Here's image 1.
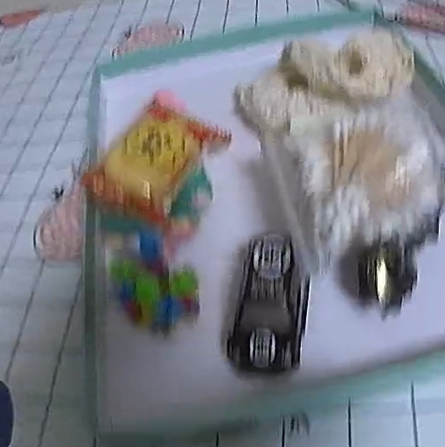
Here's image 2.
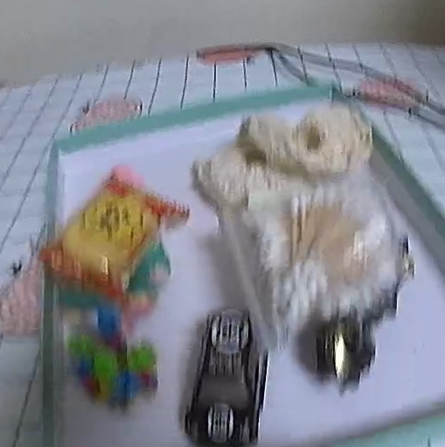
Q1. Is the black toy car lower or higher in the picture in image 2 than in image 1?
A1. Lower.

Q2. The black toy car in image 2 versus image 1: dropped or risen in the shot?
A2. Dropped.

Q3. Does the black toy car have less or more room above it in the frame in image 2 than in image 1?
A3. More.

